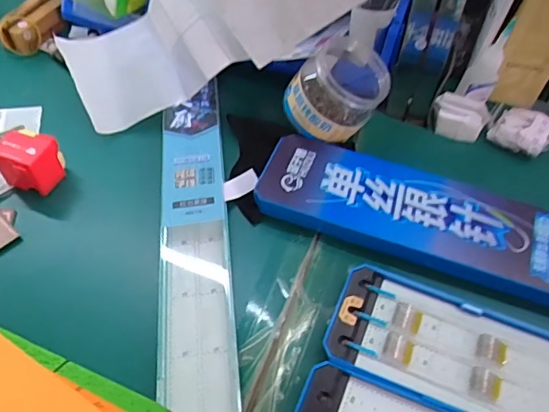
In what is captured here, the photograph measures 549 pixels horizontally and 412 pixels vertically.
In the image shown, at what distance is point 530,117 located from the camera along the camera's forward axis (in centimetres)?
52.9

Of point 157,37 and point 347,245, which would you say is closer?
point 347,245

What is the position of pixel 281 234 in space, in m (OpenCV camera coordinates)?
(0.007, 0.026, 0.452)

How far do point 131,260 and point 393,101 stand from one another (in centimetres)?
31.8

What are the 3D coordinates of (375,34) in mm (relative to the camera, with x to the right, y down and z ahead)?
(105, -177, 513)

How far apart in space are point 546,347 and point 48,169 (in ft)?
1.487

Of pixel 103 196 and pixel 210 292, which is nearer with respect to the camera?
pixel 210 292

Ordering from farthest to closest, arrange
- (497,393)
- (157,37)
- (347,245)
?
1. (157,37)
2. (347,245)
3. (497,393)

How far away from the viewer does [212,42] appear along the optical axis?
0.500 meters

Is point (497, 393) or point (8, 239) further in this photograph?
point (8, 239)

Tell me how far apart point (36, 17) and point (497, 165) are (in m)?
0.560

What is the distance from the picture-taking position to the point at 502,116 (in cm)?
54.4

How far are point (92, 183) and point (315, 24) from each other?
26.8cm

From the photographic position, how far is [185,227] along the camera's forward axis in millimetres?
435

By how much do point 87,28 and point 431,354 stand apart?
1.803 ft

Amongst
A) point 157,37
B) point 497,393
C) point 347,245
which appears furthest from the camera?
point 157,37

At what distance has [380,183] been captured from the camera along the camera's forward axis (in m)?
0.453

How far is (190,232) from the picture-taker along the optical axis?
43.5 cm

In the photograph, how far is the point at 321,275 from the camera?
0.425 meters

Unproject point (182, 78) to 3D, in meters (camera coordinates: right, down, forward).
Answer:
(-0.096, -0.134, 0.529)

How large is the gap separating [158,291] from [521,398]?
0.943ft

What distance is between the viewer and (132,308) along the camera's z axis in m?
0.393

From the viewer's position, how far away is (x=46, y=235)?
45.9 cm
